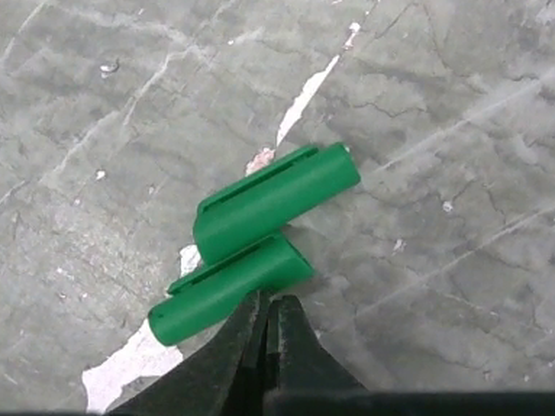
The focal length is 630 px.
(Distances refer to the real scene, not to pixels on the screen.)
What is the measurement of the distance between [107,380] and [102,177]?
5.4 cm

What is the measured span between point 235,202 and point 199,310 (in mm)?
28

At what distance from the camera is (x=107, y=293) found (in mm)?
164

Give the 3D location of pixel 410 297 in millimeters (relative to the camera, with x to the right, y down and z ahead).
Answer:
(34, 23, 156)

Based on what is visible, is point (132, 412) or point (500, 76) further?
point (500, 76)

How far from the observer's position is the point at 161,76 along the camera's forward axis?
15.5 centimetres

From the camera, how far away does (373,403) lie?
35mm

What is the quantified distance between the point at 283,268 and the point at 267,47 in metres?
0.05

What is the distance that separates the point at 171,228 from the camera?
0.525 feet

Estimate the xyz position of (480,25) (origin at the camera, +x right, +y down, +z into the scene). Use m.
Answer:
(0.047, -0.043, 0.147)

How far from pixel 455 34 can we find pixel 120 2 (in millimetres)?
80

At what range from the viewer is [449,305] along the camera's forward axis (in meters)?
0.16

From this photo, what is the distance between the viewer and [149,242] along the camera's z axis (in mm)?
161

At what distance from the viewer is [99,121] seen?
0.16m

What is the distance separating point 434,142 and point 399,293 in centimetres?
3.8

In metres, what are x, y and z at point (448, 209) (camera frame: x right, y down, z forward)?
(0.042, 0.000, 0.153)

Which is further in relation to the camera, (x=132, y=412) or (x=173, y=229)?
(x=173, y=229)

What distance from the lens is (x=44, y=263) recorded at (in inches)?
6.48

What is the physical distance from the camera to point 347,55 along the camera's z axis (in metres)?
0.15

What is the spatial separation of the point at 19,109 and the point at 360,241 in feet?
0.30

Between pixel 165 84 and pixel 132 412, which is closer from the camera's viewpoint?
pixel 132 412
